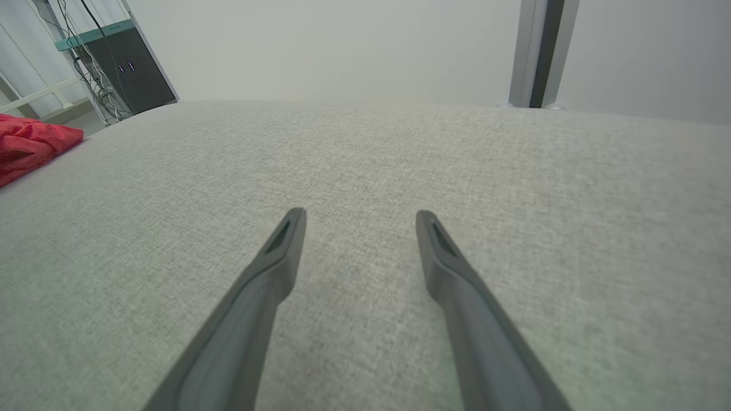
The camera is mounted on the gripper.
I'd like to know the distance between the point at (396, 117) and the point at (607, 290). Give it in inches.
7.1 inches.
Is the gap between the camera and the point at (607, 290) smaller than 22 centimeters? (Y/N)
Y.
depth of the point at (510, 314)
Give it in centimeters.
9.0 centimeters.
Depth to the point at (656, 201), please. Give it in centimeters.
11.5 centimeters.
